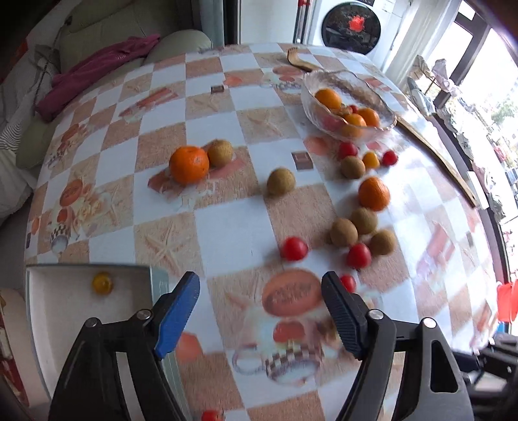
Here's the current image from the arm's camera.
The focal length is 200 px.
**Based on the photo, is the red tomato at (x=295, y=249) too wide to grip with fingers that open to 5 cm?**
No

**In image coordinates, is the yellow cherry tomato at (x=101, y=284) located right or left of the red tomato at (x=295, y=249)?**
left

